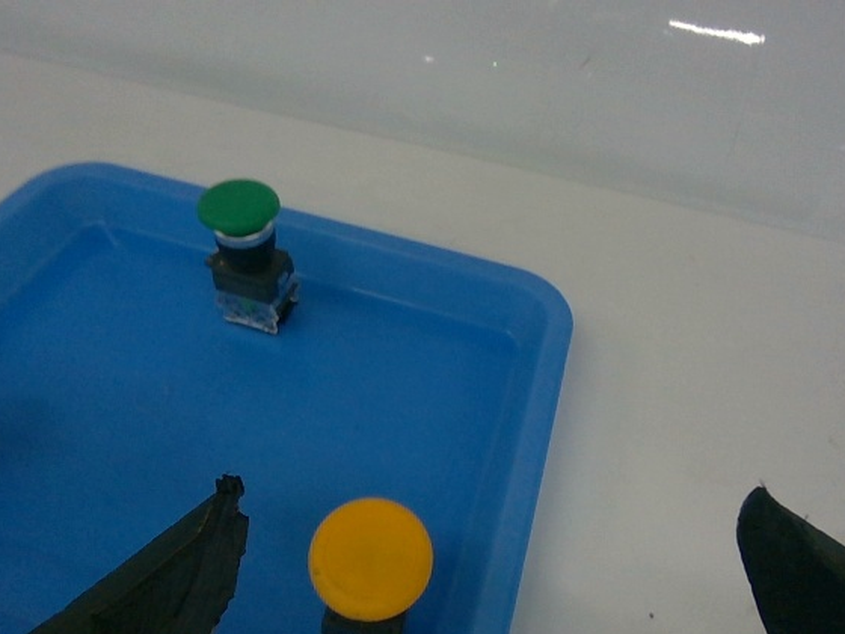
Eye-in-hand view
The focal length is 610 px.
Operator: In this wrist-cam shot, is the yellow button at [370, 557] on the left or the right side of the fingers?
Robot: left
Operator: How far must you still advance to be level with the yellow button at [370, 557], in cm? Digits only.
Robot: 5.5
